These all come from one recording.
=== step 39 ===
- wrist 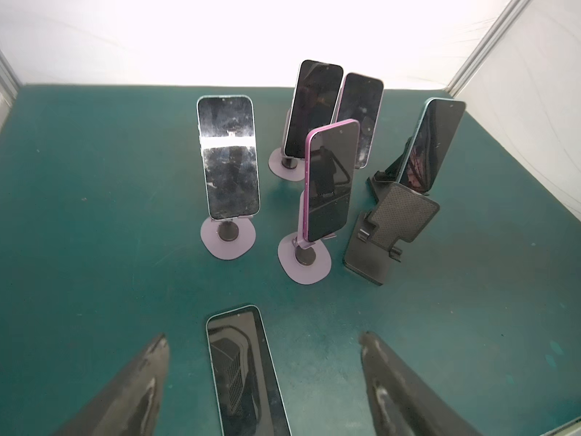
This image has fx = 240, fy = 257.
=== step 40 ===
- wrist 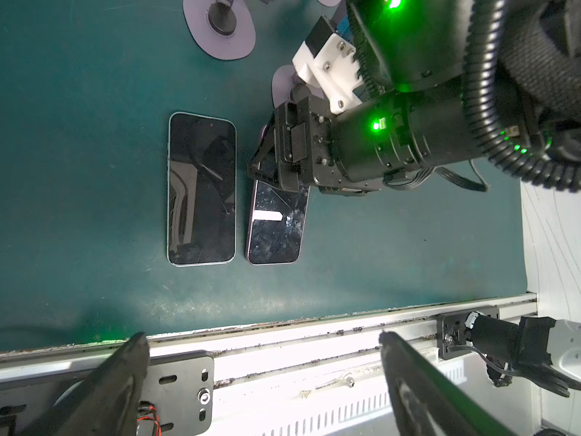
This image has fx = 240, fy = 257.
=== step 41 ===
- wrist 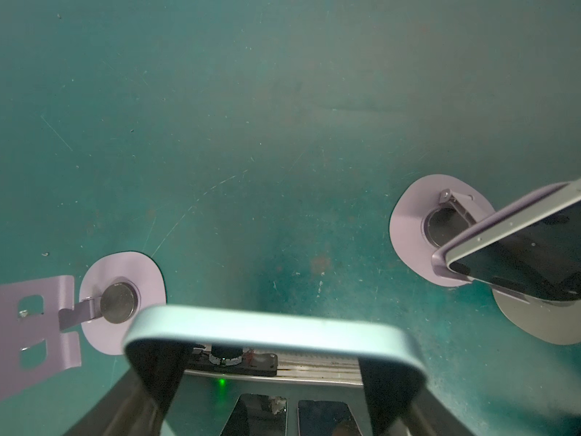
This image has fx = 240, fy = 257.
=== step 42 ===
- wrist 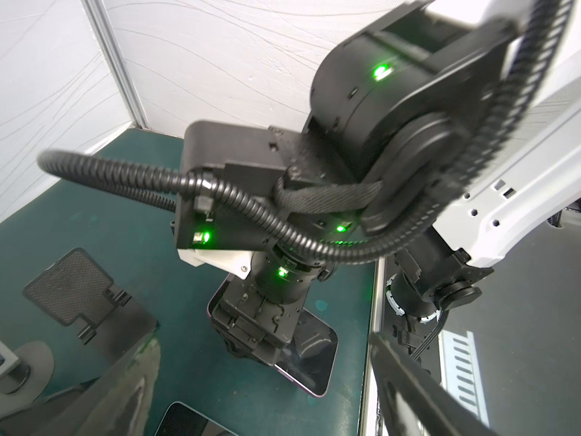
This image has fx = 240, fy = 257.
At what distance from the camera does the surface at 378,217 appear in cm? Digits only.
11.4
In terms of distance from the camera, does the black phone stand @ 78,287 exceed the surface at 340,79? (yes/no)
yes
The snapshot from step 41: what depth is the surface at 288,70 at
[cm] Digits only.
23.3
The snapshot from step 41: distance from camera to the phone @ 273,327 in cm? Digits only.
5.2
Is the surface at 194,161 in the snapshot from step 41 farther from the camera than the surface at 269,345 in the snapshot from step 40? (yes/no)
no
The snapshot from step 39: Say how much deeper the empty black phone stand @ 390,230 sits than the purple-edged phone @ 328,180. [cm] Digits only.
8.2
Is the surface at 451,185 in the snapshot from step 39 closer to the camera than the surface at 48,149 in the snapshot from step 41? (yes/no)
no
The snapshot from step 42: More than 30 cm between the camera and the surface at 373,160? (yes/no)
no
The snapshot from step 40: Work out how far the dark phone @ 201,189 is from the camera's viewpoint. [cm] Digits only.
24.8
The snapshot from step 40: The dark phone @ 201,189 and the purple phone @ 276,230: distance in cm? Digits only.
10.0
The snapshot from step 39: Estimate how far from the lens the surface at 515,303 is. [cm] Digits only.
44.8
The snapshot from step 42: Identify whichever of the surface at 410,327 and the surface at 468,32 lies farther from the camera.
surface at 410,327
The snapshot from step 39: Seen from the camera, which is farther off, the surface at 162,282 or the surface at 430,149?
surface at 430,149
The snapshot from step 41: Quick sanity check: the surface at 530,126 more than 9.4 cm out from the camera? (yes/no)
yes
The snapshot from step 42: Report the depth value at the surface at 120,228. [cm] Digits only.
44.8
